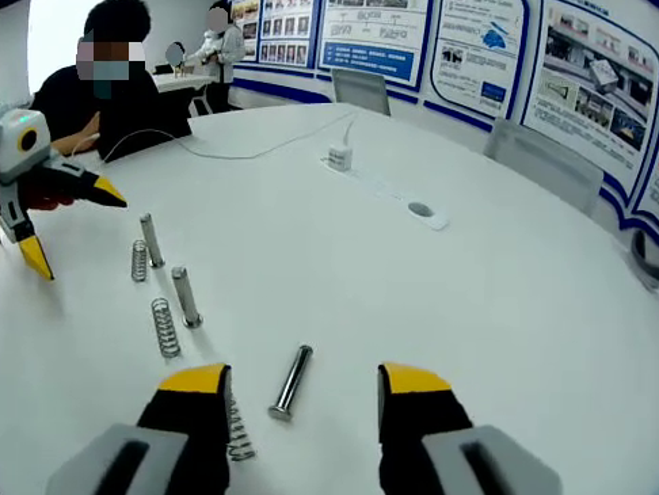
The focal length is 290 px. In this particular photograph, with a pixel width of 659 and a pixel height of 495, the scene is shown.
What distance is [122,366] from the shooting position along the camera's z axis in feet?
0.53

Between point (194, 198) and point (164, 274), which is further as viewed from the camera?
point (194, 198)

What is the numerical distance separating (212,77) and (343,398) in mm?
2381

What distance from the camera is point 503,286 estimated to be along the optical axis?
0.30 metres

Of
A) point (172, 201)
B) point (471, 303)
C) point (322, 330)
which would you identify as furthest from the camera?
point (172, 201)

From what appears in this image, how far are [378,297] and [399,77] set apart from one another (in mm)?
2265

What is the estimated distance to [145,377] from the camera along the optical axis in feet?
0.53

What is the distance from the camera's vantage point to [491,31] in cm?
127.5

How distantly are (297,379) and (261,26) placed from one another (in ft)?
12.97

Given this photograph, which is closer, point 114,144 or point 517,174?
point 114,144

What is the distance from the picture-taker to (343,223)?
360mm

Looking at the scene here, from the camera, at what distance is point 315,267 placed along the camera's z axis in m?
0.29

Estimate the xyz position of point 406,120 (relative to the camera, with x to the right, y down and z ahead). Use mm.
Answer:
(641, -1024, 2112)

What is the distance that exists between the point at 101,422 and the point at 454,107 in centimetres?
227.3

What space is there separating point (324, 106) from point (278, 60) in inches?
99.00

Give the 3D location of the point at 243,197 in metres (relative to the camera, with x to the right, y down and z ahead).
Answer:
(-0.118, -0.068, 0.376)

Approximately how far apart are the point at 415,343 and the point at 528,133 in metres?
0.85

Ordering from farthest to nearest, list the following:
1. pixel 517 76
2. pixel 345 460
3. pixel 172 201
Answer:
pixel 517 76 → pixel 172 201 → pixel 345 460

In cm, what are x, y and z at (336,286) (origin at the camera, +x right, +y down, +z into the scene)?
(0.7, 3.7, 27.0)

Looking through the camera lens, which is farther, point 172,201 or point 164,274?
point 172,201

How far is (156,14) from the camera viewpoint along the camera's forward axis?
8.038ft

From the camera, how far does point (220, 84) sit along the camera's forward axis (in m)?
2.03

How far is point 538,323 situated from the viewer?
0.26 m
